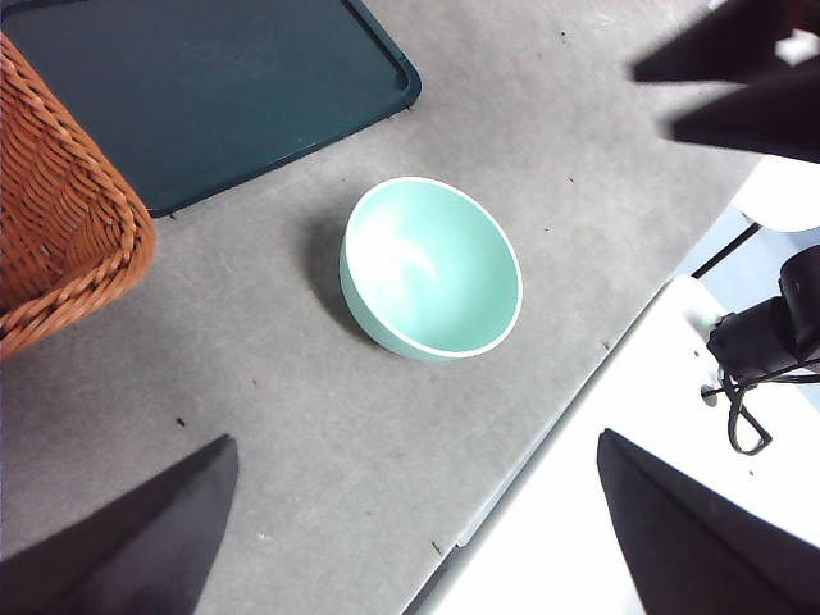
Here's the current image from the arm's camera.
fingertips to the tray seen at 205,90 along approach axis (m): 0.307
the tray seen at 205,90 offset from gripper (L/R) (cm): left: 14.2
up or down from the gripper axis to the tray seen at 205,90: up
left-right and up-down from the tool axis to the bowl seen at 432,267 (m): right: 0.008; down: 0.048
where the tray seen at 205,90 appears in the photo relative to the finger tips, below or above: above
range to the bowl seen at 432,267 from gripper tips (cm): 30.1
